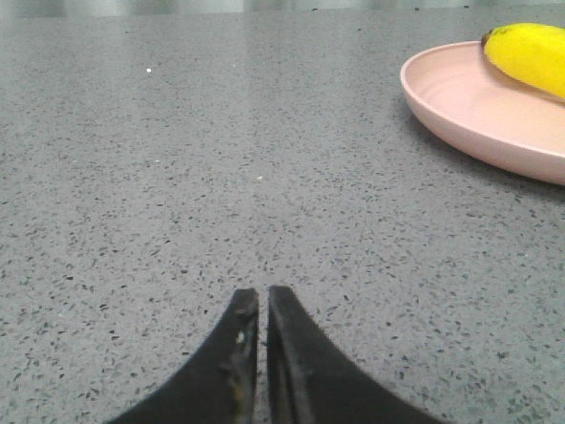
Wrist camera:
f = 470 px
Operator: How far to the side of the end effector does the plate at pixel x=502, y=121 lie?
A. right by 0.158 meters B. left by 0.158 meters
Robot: A
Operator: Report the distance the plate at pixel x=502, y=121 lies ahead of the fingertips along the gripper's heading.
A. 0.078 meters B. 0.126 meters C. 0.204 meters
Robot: C
